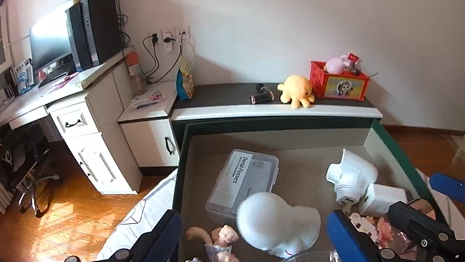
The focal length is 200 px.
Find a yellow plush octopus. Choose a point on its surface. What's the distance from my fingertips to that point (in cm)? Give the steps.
Where the fingertips would meet: pixel (252, 209), depth ≈ 13.1 cm
Yellow plush octopus: pixel (297, 91), depth ≈ 97.6 cm
Forward = object depth - fingertip depth = 97.6 - 13.1 = 84.5 cm
Right of the fingertips ≈ 22.5 cm
Down from the fingertips ≈ -36.4 cm
Total distance = √(forward² + right² + down²) = √(84.5² + 22.5² + (-36.4)²) = 94.7 cm
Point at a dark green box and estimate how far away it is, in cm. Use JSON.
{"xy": [178, 189], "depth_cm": 18.2}
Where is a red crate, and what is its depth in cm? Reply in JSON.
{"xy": [339, 81], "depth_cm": 103.3}
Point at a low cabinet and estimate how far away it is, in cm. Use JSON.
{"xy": [274, 107], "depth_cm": 99.2}
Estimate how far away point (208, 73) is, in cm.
115.5
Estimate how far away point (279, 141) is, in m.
0.280
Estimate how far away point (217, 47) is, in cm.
104.7
